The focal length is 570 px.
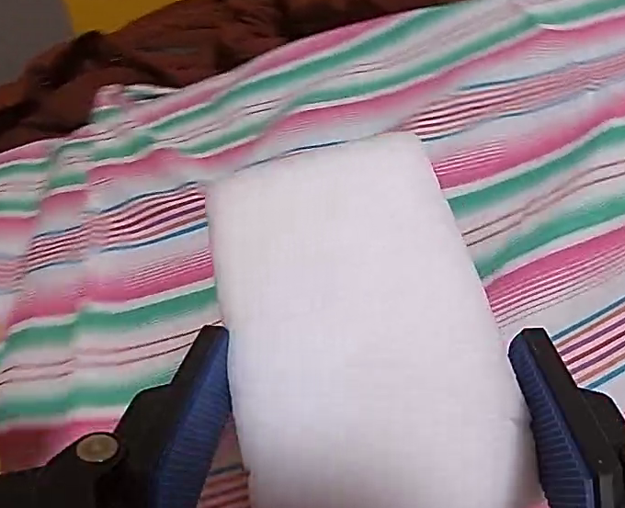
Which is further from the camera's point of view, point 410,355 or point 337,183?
point 337,183

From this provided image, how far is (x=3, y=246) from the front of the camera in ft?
1.172

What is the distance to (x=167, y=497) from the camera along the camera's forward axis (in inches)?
3.18

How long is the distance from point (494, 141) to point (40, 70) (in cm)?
54.0

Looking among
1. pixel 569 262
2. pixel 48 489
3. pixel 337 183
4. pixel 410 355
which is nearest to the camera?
pixel 48 489

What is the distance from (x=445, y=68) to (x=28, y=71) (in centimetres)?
51.0

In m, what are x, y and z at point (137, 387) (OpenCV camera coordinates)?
(-0.084, 0.064, 0.257)

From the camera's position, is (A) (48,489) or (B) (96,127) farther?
(B) (96,127)

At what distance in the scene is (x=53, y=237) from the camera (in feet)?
1.114

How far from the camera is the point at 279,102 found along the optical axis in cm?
39.0

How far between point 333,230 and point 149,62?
57.4cm

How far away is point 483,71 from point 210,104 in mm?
198

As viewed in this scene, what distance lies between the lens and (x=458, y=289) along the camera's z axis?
11.7 centimetres

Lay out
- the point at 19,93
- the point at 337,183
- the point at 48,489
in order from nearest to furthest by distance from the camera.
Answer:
the point at 48,489
the point at 337,183
the point at 19,93

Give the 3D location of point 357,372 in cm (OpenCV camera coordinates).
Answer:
(0.8, 2.3, 10.9)

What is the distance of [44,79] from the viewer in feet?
1.995

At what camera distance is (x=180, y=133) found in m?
0.374

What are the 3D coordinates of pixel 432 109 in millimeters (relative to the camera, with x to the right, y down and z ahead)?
(77, -93, 352)

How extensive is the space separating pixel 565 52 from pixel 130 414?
1.267ft

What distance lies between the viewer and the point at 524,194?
0.292 m

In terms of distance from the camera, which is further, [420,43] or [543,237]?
[420,43]

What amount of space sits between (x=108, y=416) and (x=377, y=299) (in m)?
0.181

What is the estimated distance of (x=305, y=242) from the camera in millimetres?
129
